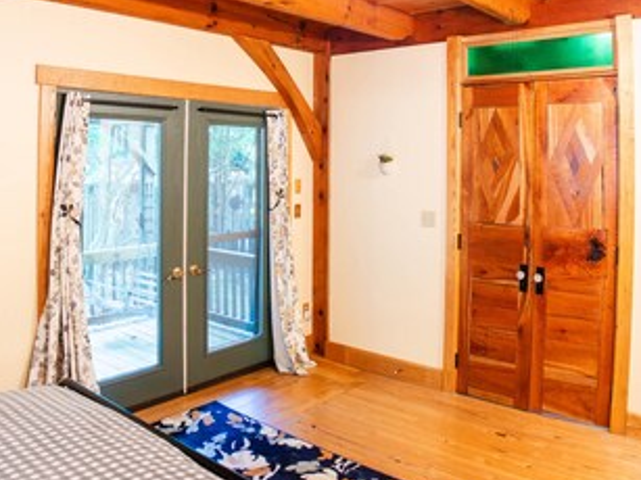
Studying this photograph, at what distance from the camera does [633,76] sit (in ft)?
11.6

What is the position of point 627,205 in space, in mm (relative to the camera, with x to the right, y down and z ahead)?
(1853, -228, 3655)

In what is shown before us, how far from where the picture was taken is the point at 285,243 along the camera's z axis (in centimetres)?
474

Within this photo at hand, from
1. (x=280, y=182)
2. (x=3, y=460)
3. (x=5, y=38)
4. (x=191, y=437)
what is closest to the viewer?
(x=3, y=460)

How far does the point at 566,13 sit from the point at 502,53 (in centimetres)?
48

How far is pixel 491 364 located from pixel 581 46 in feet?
7.21

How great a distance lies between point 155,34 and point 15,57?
0.91m

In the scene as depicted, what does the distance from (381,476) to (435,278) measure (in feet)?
5.19

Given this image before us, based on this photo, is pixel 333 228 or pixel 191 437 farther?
pixel 333 228

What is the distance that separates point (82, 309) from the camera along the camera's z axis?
3.60 m

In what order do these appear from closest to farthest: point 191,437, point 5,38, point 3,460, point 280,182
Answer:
1. point 3,460
2. point 5,38
3. point 191,437
4. point 280,182

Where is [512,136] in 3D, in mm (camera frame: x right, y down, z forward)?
(1300, -714, 4014)

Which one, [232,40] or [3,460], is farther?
[232,40]

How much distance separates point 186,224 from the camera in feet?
13.8

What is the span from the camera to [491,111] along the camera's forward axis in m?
4.09

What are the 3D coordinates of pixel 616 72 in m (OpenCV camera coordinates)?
(1.82, -1.04, 3.57)

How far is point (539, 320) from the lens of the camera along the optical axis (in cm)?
409

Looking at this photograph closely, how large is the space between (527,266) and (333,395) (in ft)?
5.25

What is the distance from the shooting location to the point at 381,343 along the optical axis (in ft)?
15.9

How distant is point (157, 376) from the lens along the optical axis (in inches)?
163

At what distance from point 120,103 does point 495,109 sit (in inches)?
98.6

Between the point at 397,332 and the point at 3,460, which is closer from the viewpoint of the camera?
the point at 3,460

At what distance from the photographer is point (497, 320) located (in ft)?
13.9
